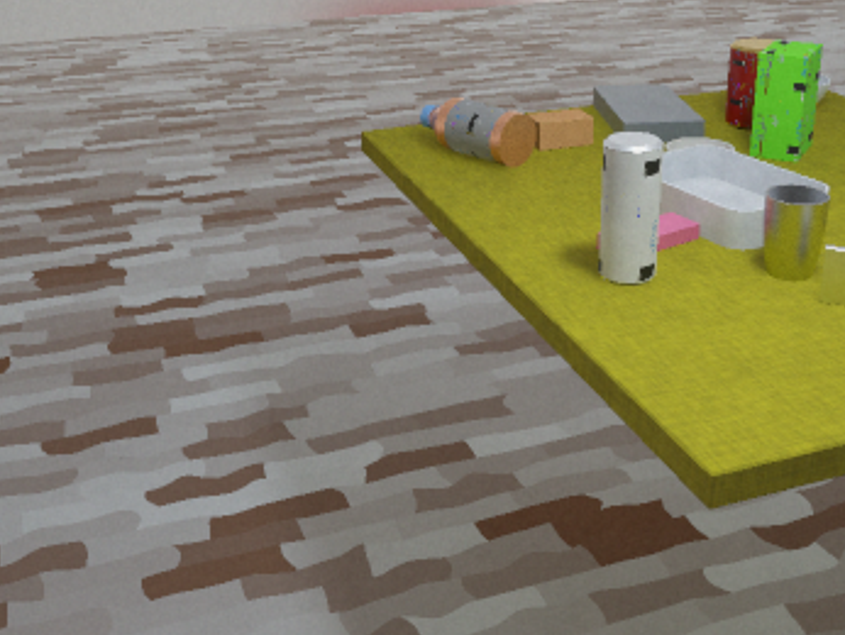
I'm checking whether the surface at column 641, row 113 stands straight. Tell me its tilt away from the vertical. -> 88 degrees
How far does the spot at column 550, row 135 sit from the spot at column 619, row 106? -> 14.2 centimetres
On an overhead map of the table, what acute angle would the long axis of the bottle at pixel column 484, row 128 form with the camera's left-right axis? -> 47 degrees
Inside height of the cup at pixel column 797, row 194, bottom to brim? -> 7.3 centimetres
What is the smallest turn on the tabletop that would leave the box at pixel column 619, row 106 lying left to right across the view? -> 86 degrees
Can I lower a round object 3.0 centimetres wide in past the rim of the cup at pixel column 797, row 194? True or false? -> true
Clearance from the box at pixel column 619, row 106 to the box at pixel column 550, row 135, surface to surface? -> 3.9 centimetres
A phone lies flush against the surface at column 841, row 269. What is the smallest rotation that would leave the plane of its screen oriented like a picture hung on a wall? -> 0 degrees
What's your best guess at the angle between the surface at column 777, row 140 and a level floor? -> 90 degrees
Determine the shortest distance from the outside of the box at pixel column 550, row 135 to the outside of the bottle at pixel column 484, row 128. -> 3.1 centimetres
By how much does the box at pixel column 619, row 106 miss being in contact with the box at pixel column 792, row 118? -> 6.9 centimetres
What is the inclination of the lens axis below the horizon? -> 26 degrees
